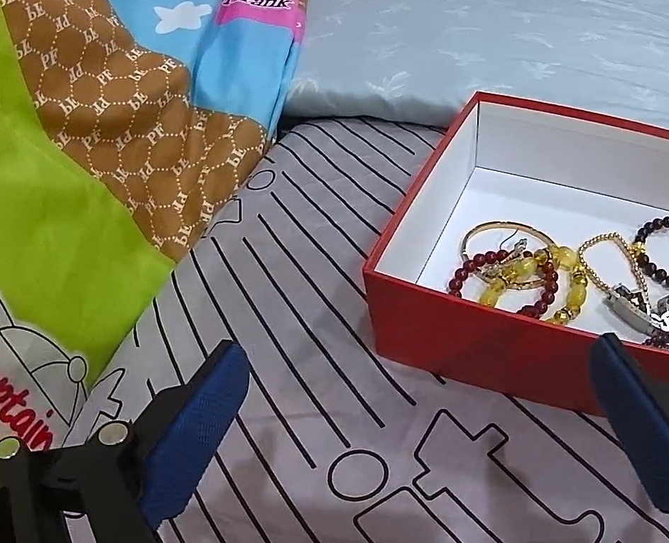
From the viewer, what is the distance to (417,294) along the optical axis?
16.7 cm

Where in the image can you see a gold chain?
[604,238]

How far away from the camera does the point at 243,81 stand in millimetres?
372

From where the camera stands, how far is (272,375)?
0.220 metres

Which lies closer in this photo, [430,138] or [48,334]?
[48,334]

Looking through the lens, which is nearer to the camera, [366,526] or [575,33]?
[366,526]

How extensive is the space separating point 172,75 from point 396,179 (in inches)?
8.50

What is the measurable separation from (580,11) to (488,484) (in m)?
0.655

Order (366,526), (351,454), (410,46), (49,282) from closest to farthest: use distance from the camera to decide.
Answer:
(366,526)
(351,454)
(49,282)
(410,46)

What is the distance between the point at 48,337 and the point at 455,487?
8.59 inches

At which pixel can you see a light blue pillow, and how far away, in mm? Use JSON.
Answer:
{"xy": [591, 37], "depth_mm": 410}

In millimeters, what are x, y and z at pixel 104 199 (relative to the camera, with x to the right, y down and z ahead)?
(-170, -46, 285)

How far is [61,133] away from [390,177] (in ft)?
0.833

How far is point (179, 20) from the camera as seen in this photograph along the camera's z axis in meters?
0.366

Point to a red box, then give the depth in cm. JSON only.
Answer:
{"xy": [555, 370], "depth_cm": 16.1}

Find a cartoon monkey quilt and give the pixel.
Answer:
[24,37]

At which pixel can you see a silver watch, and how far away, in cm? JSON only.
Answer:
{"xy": [639, 310], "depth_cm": 19.7}

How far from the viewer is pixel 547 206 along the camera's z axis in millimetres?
276

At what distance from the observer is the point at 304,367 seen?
0.726 ft

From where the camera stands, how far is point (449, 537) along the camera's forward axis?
15.4cm

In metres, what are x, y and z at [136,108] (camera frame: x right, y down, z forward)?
(-0.166, -0.123, 0.312)

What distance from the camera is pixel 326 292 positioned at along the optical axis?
253 millimetres
